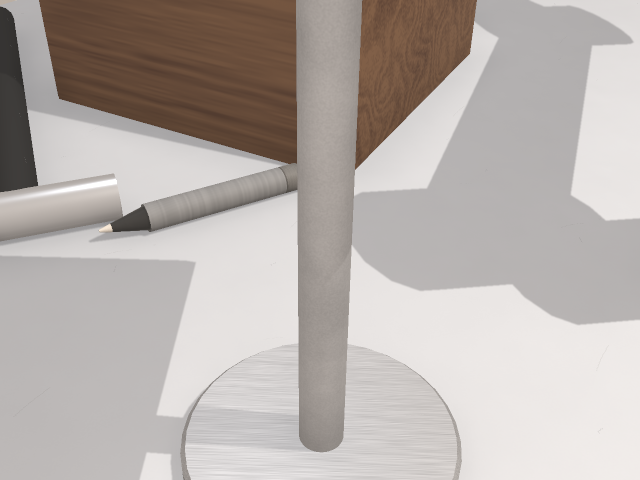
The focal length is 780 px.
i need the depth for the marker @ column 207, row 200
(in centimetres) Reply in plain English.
It's 44.7 cm away.
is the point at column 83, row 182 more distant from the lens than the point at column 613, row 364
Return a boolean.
true
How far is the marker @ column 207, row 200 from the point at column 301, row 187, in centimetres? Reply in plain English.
I'd say 21.4 cm.
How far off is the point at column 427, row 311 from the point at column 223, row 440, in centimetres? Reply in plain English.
About 12.9 cm.
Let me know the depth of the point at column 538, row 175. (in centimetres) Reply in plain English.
Estimated at 49.9 cm.
